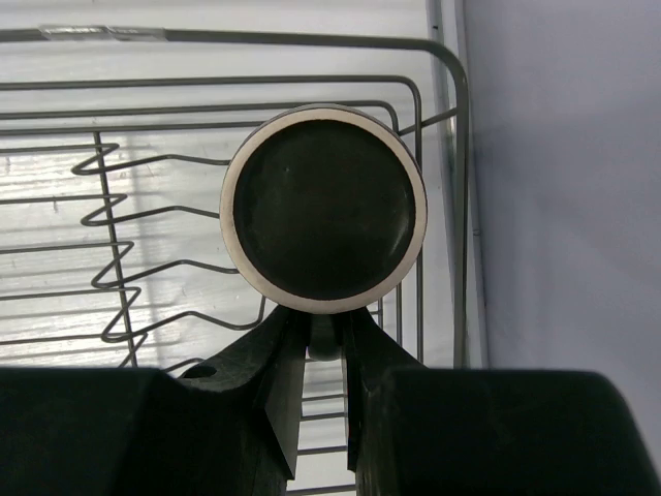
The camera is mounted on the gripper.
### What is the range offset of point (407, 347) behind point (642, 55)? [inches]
5.8

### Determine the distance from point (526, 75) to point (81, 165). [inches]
11.5

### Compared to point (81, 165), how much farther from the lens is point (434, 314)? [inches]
1.9

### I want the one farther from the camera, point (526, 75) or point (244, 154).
point (526, 75)

